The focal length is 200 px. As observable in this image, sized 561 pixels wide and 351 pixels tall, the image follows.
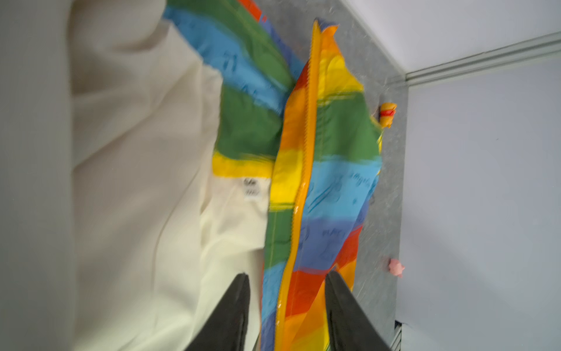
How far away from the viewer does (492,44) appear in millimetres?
439

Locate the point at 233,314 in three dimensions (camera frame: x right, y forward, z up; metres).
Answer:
(-0.017, 0.067, -0.045)

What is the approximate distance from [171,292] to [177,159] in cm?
6.5

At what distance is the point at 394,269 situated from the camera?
508mm

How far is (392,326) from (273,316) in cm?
56.5

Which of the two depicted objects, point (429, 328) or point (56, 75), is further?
point (429, 328)

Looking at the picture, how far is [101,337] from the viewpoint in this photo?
83 millimetres

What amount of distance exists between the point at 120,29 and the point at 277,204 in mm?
133

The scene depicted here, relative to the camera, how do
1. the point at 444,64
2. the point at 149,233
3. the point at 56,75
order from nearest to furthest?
the point at 56,75 < the point at 149,233 < the point at 444,64

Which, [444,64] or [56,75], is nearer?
[56,75]

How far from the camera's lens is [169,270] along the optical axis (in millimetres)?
101

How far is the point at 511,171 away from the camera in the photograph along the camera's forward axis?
0.46m

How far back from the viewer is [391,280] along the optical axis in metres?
0.53

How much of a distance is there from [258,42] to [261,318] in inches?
8.99

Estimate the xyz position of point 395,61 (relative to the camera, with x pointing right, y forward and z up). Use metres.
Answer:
(0.279, 0.490, 0.257)

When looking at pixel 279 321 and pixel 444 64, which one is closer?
pixel 279 321

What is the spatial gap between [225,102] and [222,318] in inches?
4.71

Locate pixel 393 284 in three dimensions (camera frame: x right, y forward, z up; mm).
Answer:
(304, 547, -291)

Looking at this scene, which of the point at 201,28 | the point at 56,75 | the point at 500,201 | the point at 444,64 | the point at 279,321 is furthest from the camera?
the point at 444,64

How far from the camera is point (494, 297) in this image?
0.48m

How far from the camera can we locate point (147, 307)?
93 mm

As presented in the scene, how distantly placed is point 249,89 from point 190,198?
9.1 cm

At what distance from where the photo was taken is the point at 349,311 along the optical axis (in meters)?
0.07
